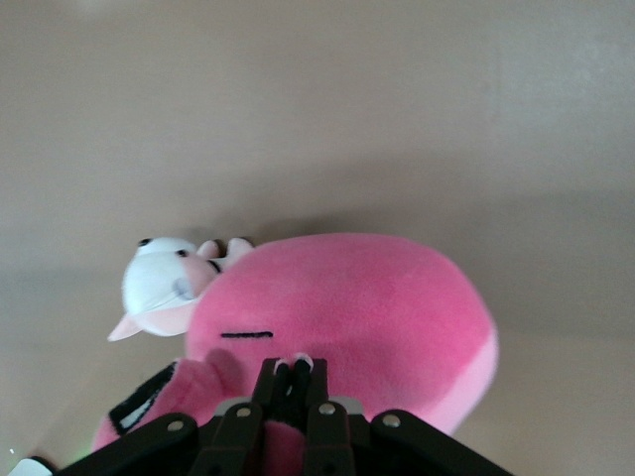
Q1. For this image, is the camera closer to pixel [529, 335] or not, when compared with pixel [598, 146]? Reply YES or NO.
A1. NO

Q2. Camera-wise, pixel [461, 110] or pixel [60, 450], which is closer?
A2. Going with pixel [461, 110].

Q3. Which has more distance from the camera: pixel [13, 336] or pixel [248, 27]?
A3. It would be pixel [13, 336].

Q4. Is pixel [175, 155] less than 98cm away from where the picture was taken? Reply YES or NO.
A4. YES

